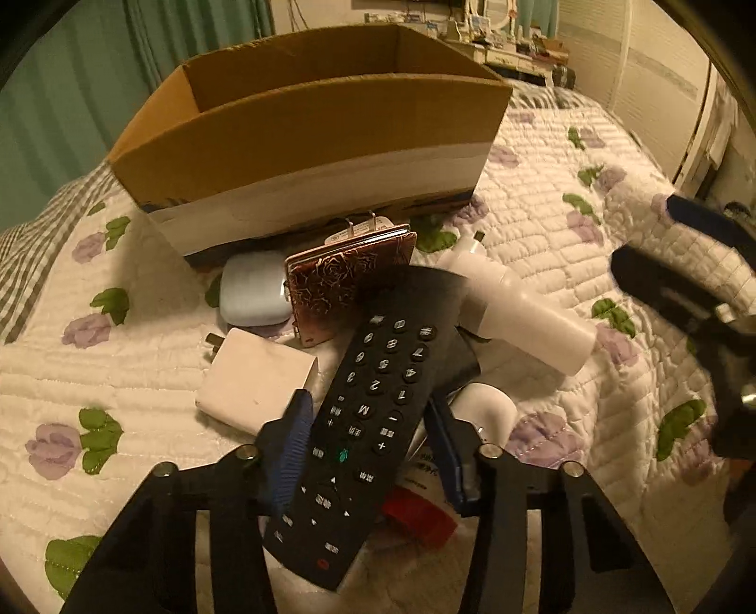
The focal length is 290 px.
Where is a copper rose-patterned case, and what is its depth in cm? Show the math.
Pixel: (340, 284)
Opposite edges: (292, 307), (416, 239)
Apparent size = sqrt((416 - 292)**2 + (307 - 239)**2) = 141 px
Actual size ~ 6.8 cm
Distance = focal length * actual size / apparent size = 290 * 6.8 / 141 = 14.0 cm
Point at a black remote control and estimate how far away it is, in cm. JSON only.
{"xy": [373, 406], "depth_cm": 10.4}
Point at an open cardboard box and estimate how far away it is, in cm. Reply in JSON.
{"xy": [307, 137], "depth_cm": 11.2}
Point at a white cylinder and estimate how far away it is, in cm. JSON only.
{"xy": [525, 321], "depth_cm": 13.1}
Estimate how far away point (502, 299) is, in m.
0.134
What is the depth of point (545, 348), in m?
0.128
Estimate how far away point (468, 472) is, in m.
0.071
